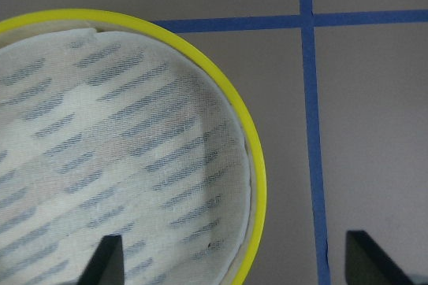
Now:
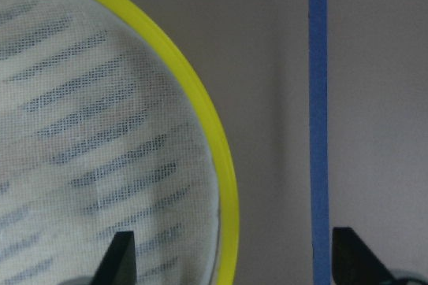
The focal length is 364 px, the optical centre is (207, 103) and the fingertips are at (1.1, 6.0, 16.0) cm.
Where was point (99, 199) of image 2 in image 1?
[166, 179]
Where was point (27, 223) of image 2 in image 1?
[116, 198]
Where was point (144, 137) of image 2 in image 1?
[195, 134]
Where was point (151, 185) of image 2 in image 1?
[201, 167]
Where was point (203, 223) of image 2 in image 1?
[238, 192]
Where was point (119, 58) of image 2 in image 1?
[177, 81]
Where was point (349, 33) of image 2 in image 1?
[331, 57]
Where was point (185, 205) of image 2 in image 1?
[225, 180]
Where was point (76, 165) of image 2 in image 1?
[149, 156]
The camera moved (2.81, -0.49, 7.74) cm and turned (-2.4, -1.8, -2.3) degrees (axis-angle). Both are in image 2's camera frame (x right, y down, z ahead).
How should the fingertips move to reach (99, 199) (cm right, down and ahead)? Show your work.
Match in image 1: (166, 179)
Lens distortion: small
Without the rotation = (166, 179) rotated by (2.4, 1.8, 2.3) degrees = (175, 162)
Parallax in x = 175 - 99 = 76 px
Pixels from centre = 175 - 207 = -32 px
Depth = (focal length · move right - pixels from centre · move ahead) / parallax = (364 · 2.81 - (-32) · 7.74) / 76 = (1022.84 - (-247.68)) / 76 = 1270.52 / 76 = 16.7 cm
Right of the camera = (x - centre x) · depth / focal length = (99 - 207) · 16.7 / 364 = -5.0 cm
Down from the camera = (y - centre y) · depth / focal length = (199 - 103) · 16.7 / 364 = 4.4 cm
Offset = (right, down, depth) - fingertips = (-5.0, 4.4, 16.7) - (1.1, 6.0, 16.0) = (-6.1, -1.6, 0.7) cm
Is that point where the fingertips would close? no
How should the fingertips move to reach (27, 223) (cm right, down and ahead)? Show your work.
Match in image 1: (116, 198)
Lens distortion: small
Without the rotation = (116, 198) rotated by (2.4, 1.8, 2.3) degrees = (126, 178)
Parallax in x = 126 - 27 = 99 px
Pixels from centre = 126 - 207 = -81 px
Depth = (focal length · move right - pixels from centre · move ahead) / parallax = (364 · 2.81 - (-81) · 7.74) / 99 = (1022.84 - (-626.94)) / 99 = 1649.78 / 99 = 16.7 cm
Right of the camera = (x - centre x) · depth / focal length = (27 - 207) · 16.7 / 364 = -8.3 cm
Down from the camera = (y - centre y) · depth / focal length = (223 - 103) · 16.7 / 364 = 5.5 cm
Offset = (right, down, depth) - fingertips = (-8.3, 5.5, 16.7) - (1.1, 6.0, 16.0) = (-9.4, -0.5, 0.7) cm
Is that point where the fingertips would close? no
